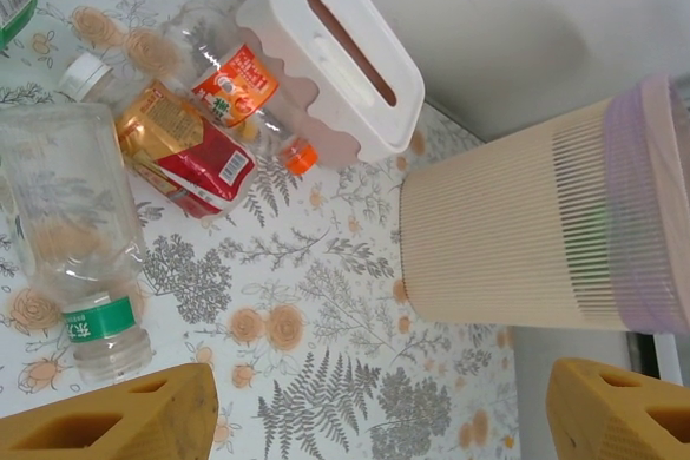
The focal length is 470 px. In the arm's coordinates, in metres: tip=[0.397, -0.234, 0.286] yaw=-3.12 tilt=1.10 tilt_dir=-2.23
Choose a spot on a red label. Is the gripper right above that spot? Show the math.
Red label: at (189, 152)
Going straight down, the gripper lands at: (14, 377)
Gap right in the picture ≈ 0.056 m
Gap up in the picture ≈ 0.142 m
Picture right, in the arm's axes = (cos(yaw), sin(yaw)) = (cos(-3.12), sin(-3.12)) = (-1.000, -0.022)
Picture up, in the arm's axes = (-sin(yaw), cos(yaw)) = (0.022, -1.000)
Move = gap right * picture right + gap up * picture up = 0.056 * (-1.000, -0.022) + 0.142 * (0.022, -1.000) = (-0.053, -0.143) m
Goal = tip + move = (0.397, -0.234) + (-0.053, -0.143) = (0.344, -0.377) m
Distance to move = sqrt((-0.053)^2 + (-0.143)^2) = 0.153 m
Lined up (within 0.02 m)? 0.153 >= 0.02, so no
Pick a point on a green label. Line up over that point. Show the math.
Green label: at (100, 321)
Going straight down, the gripper lands at: (14, 377)
Gap right in the picture ≈ 0.026 m
Gap up in the picture ≈ 0.030 m
Picture right, in the arm's axes = (cos(yaw), sin(yaw)) = (cos(-3.12), sin(-3.12)) = (-1.000, -0.022)
Picture up, in the arm's axes = (-sin(yaw), cos(yaw)) = (0.022, -1.000)
Move = gap right * picture right + gap up * picture up = 0.026 * (-1.000, -0.022) + 0.030 * (0.022, -1.000) = (-0.025, -0.031) m
Goal = tip + move = (0.397, -0.234) + (-0.025, -0.031) = (0.372, -0.265) m
Distance to move = sqrt((-0.025)^2 + (-0.031)^2) = 0.040 m
Lined up before moving (within 0.02 m)? 0.040 >= 0.02, so no
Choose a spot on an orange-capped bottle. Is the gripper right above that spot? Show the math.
Orange-capped bottle: at (242, 87)
Going straight down, the gripper lands at: (14, 377)
Gap right in the picture ≈ 0.092 m
Gap up in the picture ≈ 0.209 m
Picture right, in the arm's axes = (cos(yaw), sin(yaw)) = (cos(-3.12), sin(-3.12)) = (-1.000, -0.022)
Picture up, in the arm's axes = (-sin(yaw), cos(yaw)) = (0.022, -1.000)
Move = gap right * picture right + gap up * picture up = 0.092 * (-1.000, -0.022) + 0.209 * (0.022, -1.000) = (-0.087, -0.211) m
Goal = tip + move = (0.397, -0.234) + (-0.087, -0.211) = (0.310, -0.445) m
Distance to move = sqrt((-0.087)^2 + (-0.211)^2) = 0.228 m
Lined up (within 0.02 m)? 0.228 >= 0.02, so no
